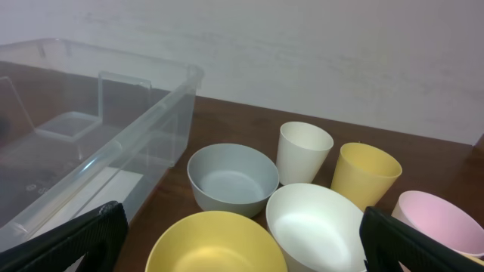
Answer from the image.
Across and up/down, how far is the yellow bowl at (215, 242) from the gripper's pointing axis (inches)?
Left 1.0 in, down 5.6 in.
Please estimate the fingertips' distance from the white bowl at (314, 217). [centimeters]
25.5 cm.
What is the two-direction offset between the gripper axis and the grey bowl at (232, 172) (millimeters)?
Left 13 mm, down 140 mm.
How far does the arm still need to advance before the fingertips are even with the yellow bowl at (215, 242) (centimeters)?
11.9 cm.
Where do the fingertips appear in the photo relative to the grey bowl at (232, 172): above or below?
Below.
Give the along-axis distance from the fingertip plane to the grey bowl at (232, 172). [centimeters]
25.0 cm.
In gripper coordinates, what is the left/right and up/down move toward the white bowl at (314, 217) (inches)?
Right 3.8 in, down 6.3 in.
